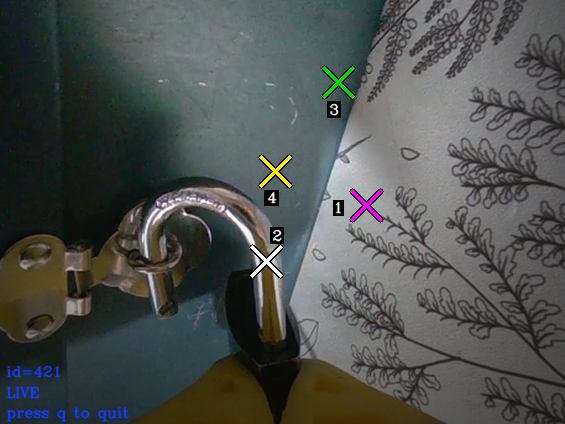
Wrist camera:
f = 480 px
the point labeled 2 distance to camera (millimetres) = 86
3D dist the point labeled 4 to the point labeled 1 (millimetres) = 21
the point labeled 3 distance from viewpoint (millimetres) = 97
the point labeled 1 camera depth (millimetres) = 104
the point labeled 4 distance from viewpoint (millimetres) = 104
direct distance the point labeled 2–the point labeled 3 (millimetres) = 39
